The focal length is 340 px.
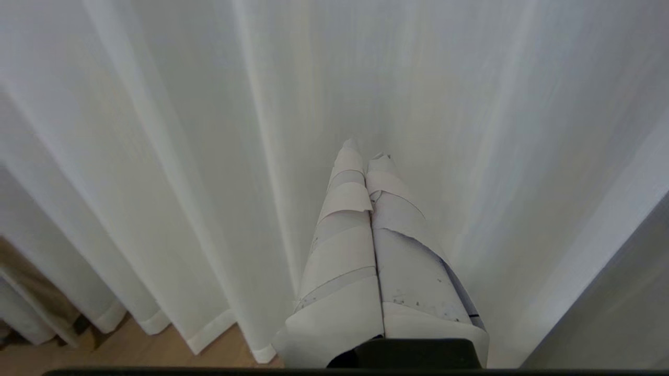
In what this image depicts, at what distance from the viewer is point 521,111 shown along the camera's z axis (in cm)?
39.9

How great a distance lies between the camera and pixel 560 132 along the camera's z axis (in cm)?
39.1

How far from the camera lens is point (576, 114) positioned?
14.63 inches

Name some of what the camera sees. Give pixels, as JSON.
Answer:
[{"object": "curtain hems", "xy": [209, 335]}, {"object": "pleats", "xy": [209, 157]}, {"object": "wooden floor", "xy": [157, 355]}]

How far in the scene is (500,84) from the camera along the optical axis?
394 millimetres
